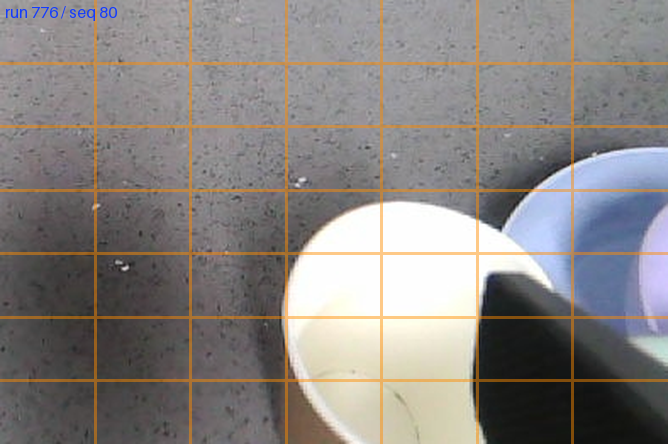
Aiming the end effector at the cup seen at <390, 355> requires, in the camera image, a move down.
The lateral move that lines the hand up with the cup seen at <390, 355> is 76 millimeters right.
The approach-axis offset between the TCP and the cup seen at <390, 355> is 180 millimeters.
